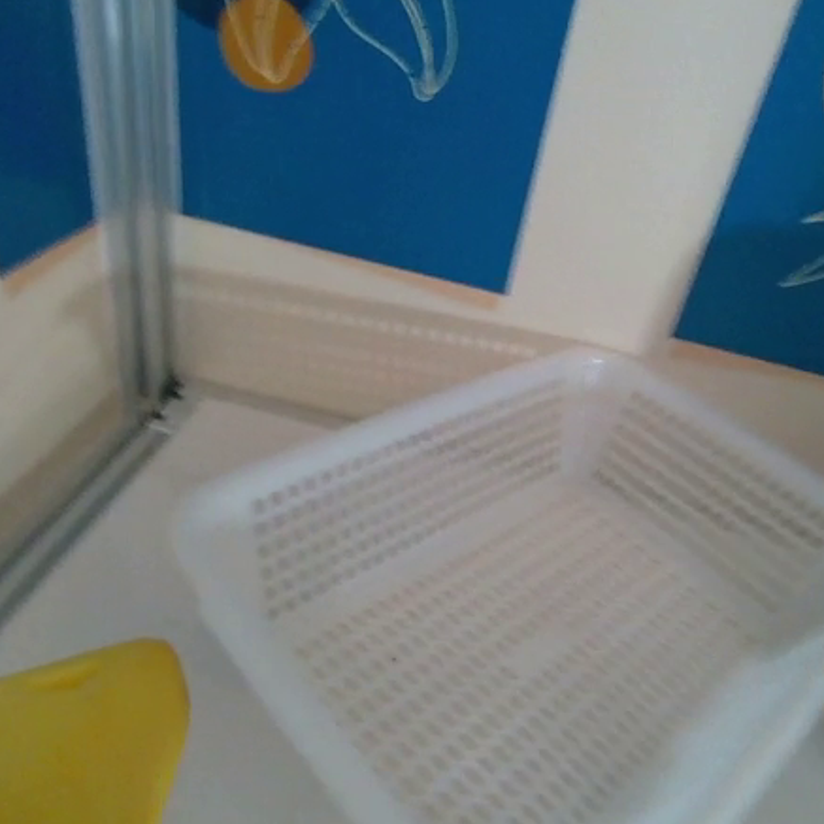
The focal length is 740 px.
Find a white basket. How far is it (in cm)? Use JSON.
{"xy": [551, 572], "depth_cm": 49.6}
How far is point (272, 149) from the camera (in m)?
0.511
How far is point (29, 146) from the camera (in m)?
0.426
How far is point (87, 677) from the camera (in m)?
0.080
